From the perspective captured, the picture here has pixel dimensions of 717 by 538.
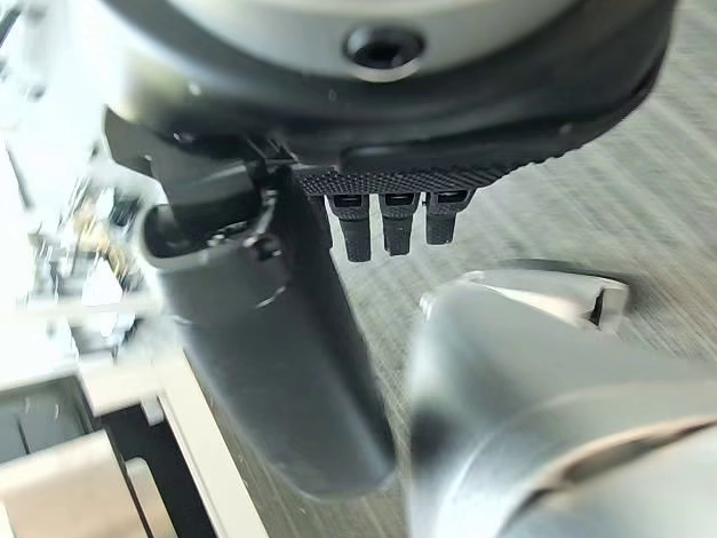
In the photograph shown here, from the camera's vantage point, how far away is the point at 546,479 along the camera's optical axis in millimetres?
64

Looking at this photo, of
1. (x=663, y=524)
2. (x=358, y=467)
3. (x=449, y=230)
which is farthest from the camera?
(x=449, y=230)

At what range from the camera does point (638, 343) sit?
51.1cm

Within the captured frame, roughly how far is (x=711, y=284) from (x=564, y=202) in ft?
0.711

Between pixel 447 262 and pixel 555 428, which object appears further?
pixel 447 262

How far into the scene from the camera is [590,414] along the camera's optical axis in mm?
68

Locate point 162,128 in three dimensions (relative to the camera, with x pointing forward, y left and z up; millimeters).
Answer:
(51, 28, 20)

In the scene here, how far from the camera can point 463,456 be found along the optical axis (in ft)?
0.258

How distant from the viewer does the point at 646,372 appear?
0.075 metres

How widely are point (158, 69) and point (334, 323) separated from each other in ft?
0.150

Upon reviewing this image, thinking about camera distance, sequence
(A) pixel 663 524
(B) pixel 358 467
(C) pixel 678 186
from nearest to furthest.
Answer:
(A) pixel 663 524 → (B) pixel 358 467 → (C) pixel 678 186

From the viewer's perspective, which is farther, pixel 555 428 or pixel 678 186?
pixel 678 186

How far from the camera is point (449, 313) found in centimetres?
9.9

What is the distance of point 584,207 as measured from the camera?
0.535 meters

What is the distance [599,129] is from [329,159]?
0.044 m

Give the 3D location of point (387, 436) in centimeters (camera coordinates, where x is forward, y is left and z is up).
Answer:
(8.5, -0.7, -4.2)

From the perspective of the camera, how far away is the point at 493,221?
598mm

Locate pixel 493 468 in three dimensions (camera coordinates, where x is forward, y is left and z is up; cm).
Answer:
(7.2, -2.9, -4.2)

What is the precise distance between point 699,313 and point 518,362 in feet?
1.917

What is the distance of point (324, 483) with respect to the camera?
0.083 meters

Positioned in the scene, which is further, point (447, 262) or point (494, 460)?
point (447, 262)

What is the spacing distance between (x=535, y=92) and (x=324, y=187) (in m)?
0.042

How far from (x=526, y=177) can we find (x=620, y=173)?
0.124 meters
